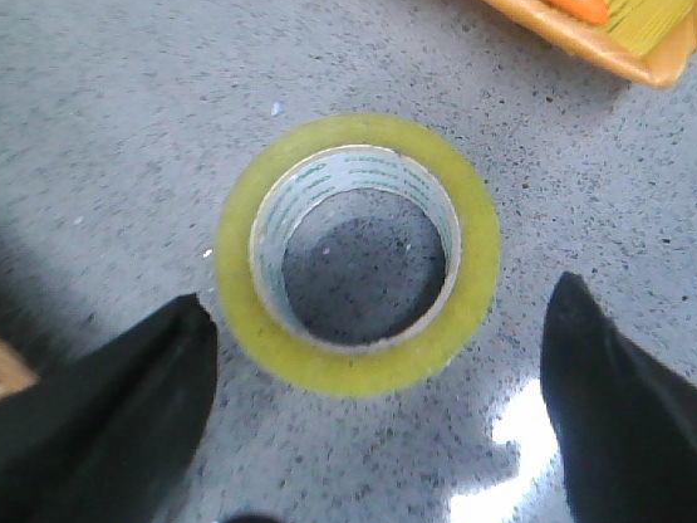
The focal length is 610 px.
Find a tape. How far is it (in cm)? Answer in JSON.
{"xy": [335, 154], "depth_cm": 25.1}
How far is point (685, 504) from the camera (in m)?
0.073
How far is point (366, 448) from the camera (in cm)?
26.0
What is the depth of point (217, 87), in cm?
31.5
